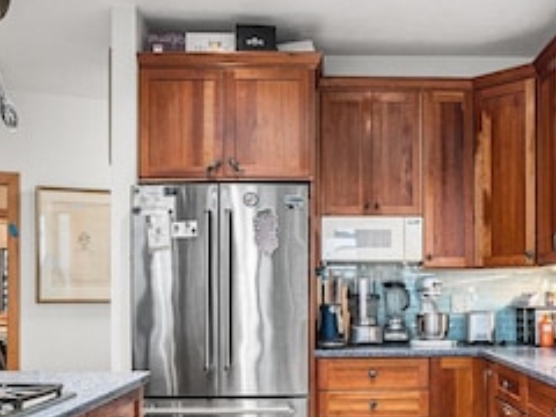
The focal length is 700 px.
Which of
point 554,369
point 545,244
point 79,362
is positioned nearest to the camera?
point 554,369

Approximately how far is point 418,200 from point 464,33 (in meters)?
0.98

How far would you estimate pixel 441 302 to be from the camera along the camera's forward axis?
4281 millimetres

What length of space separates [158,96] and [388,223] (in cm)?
144

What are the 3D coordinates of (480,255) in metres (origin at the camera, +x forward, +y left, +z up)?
(4.02, -1.21, -0.28)

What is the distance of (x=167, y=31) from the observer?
4199 mm

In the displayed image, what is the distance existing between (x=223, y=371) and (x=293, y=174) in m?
1.09

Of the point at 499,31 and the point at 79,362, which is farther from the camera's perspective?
the point at 79,362

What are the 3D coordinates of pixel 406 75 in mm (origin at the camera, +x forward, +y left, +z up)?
(4429, -822, 817)

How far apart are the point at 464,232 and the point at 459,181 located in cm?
30

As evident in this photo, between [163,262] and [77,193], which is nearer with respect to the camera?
[163,262]

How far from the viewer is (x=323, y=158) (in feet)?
13.7

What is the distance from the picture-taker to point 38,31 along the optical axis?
14.3ft

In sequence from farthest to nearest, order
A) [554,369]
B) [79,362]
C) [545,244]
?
[79,362] → [545,244] → [554,369]

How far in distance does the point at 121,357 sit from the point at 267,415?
2.75 feet

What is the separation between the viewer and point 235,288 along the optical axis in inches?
144

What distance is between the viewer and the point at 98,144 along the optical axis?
218 inches

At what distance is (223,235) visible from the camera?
145 inches

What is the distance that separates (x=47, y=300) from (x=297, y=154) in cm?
252

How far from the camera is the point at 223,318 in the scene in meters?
3.64

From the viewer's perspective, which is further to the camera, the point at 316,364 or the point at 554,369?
the point at 316,364

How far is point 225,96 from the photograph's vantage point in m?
3.86

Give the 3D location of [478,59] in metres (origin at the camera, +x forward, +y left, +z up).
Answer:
(4.42, -1.28, 0.93)
